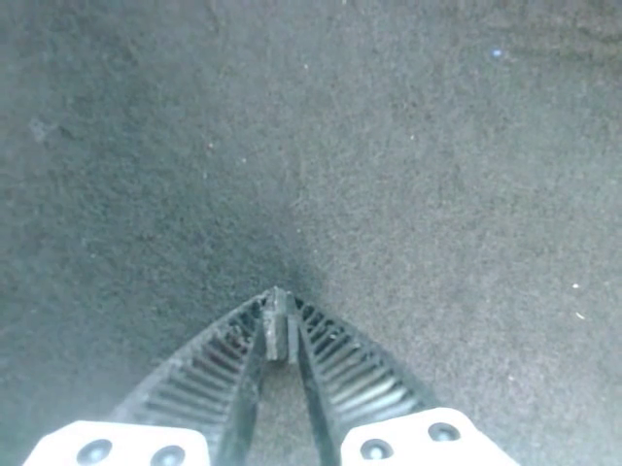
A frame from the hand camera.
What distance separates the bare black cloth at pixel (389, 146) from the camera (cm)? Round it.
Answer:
roughly 15 cm
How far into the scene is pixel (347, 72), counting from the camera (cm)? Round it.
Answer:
roughly 15 cm
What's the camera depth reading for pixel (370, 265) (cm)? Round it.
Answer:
roughly 15 cm
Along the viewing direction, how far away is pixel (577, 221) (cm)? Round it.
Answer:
roughly 15 cm
